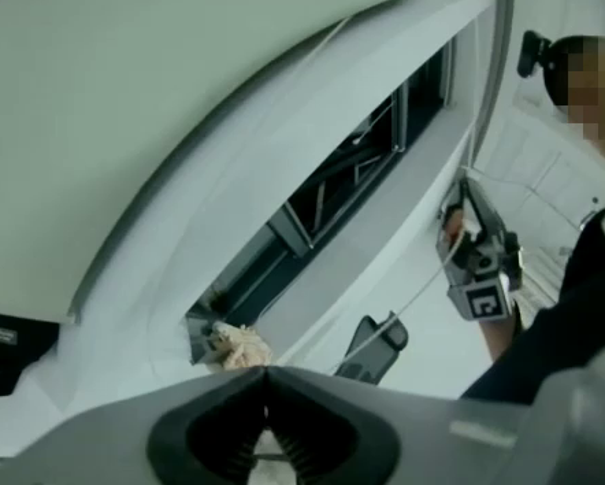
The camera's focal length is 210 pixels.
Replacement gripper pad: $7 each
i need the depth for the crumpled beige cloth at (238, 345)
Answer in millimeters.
702
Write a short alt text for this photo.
A tilted, wide-angle view over a gripper's dark jaws in a pale room.
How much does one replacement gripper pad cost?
$7
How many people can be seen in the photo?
One person
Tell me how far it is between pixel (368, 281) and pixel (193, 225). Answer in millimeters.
1143
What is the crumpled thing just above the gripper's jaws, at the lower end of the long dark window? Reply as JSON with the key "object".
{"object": "beige cloth"}
